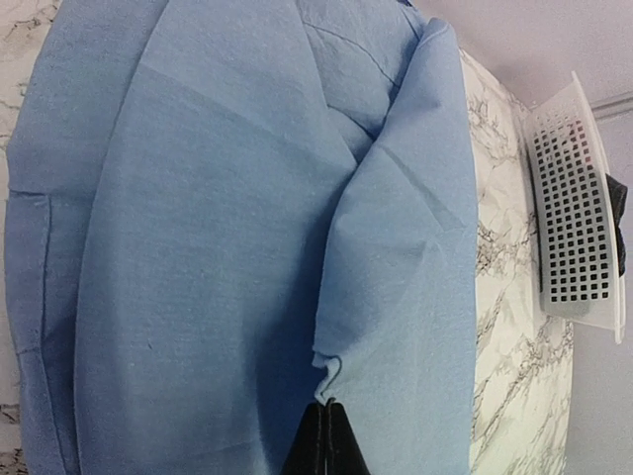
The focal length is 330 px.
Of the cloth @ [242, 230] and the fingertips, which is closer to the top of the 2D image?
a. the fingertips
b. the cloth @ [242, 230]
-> b
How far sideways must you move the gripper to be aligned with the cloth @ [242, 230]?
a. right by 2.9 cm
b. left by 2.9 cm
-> b
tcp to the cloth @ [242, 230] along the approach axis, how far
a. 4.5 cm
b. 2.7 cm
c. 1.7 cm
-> a
